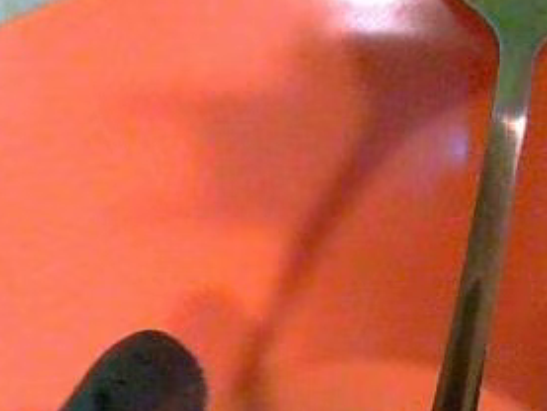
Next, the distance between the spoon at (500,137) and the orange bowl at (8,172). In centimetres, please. 7.7 cm
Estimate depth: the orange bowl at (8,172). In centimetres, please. 13.3 cm
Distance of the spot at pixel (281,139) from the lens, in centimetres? 14.1 cm
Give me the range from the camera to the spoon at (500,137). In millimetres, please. 123 mm
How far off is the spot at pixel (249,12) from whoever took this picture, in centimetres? 13.9 cm
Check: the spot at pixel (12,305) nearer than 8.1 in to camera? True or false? true
